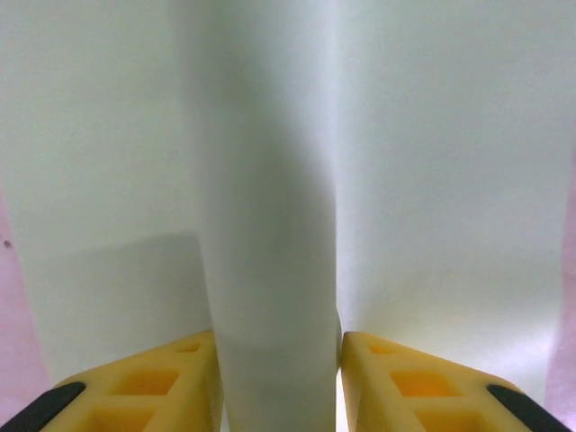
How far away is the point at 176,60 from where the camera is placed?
2.88 inches

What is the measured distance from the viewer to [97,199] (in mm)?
85

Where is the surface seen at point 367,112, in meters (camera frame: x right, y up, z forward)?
(0.019, 0.024, 0.079)

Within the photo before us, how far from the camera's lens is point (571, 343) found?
0.331 ft

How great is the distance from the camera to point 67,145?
8.0 centimetres

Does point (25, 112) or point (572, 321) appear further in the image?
point (572, 321)

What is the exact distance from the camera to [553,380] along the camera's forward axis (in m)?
0.105

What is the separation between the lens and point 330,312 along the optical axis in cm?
8.3

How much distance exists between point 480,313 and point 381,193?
4.6 centimetres

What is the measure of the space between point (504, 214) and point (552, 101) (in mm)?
27

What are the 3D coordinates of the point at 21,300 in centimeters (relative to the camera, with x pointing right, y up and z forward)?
(-7.0, -2.2, 9.4)

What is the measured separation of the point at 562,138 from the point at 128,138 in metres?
0.100

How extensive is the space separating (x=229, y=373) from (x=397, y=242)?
0.051m

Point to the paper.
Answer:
(270, 180)

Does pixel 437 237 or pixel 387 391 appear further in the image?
pixel 437 237

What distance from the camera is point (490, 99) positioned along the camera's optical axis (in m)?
0.078

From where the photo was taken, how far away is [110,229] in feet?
0.287
